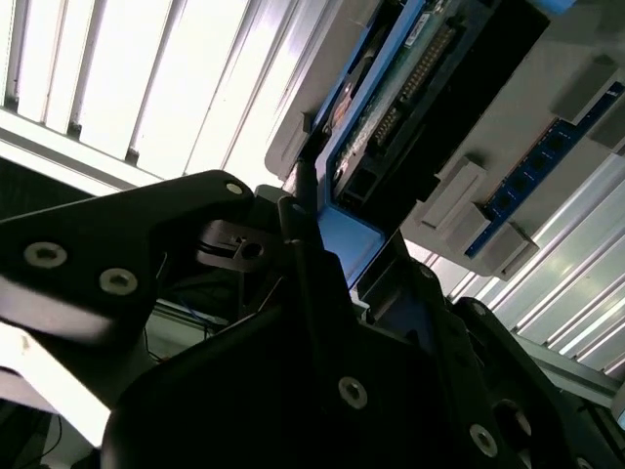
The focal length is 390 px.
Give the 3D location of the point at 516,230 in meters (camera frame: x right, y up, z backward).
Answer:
(0.151, 0.002, -0.283)

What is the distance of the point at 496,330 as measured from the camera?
4.35 inches

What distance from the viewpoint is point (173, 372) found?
62 millimetres

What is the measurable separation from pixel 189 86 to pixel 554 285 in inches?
12.91

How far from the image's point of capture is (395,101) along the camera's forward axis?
0.10m

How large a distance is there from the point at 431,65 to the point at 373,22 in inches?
4.84

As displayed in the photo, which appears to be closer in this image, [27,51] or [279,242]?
[279,242]

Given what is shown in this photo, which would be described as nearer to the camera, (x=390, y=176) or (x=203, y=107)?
(x=390, y=176)

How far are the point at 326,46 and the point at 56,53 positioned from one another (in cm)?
16.6

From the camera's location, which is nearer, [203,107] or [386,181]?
[386,181]

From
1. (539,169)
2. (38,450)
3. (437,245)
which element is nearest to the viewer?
(539,169)

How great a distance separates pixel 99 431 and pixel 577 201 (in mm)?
329

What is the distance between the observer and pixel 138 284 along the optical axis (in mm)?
68

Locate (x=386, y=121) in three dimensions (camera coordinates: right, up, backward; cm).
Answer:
(2.1, 3.0, -10.6)

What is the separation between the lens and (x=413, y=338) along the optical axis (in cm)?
9.7

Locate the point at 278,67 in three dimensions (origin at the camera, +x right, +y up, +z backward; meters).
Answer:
(-0.020, 0.102, -0.240)

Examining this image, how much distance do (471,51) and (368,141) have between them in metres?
0.03

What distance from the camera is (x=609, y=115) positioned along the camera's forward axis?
9.58 inches

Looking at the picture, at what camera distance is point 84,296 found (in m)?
0.06

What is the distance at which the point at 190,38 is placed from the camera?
23.1 cm

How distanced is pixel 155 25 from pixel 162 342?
1299 millimetres

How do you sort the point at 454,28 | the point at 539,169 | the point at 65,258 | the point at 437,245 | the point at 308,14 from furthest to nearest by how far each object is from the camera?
the point at 437,245, the point at 539,169, the point at 308,14, the point at 454,28, the point at 65,258

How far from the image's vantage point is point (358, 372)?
0.224ft
